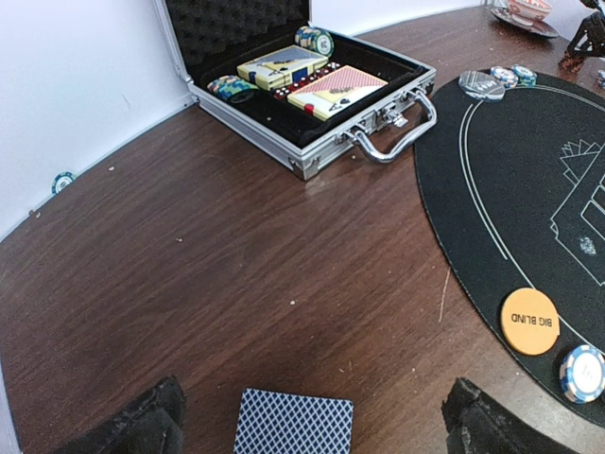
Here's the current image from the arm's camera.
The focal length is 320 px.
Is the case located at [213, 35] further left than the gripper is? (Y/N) Y
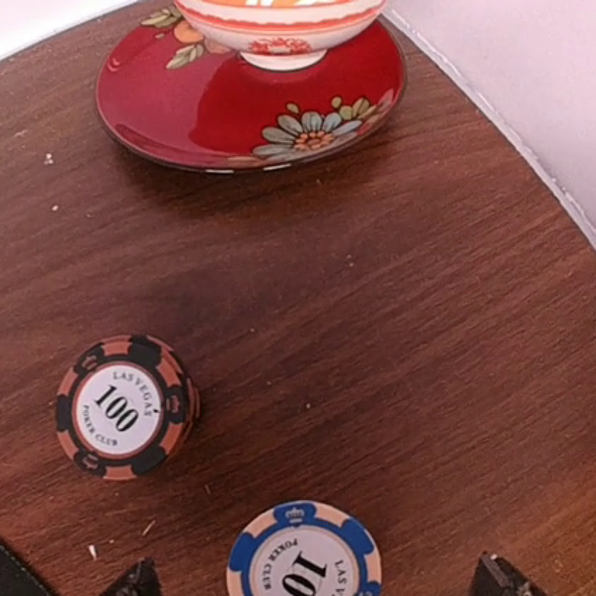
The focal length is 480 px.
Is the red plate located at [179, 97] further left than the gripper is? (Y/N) Y
